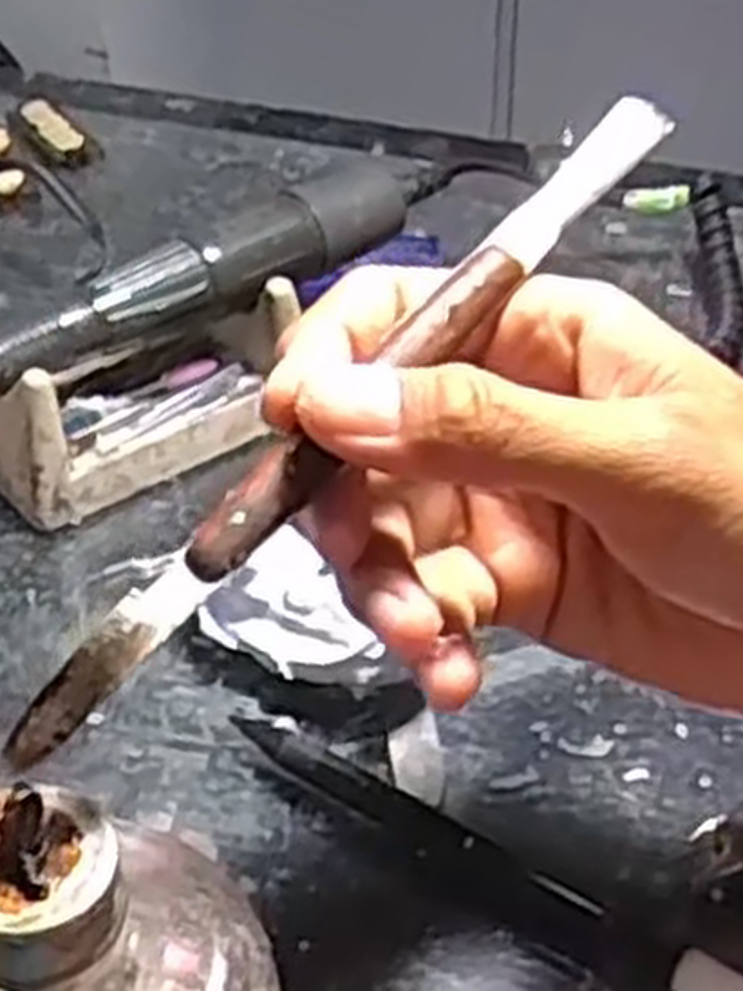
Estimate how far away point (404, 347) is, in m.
0.24
